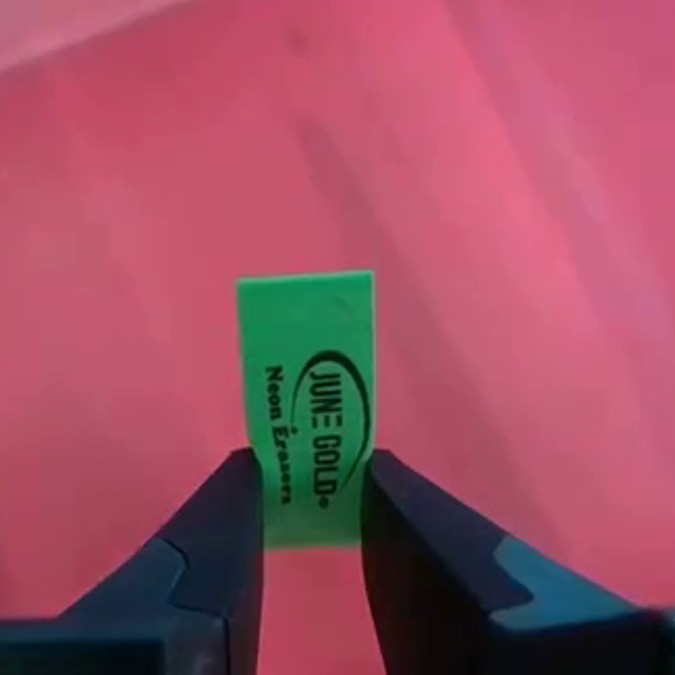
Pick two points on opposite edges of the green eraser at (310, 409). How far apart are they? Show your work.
Actual span ≈ 1.8 cm
Edge pixels: (247, 413), (372, 406)
Apparent span = √((372 − 247)² + (413 − 406)²) = 125 px
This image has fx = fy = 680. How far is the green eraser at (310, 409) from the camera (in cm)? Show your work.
Depth = focal length × actual span / apparent span = 680 × 1.8 / 125 = 9.8 cm
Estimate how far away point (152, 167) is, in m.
0.143
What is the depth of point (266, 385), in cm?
9.5
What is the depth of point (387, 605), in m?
0.088
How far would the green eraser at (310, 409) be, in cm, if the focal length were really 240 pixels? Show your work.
Depth = focal length × actual span / apparent span = 240 × 1.8 / 125 = 3.5 cm
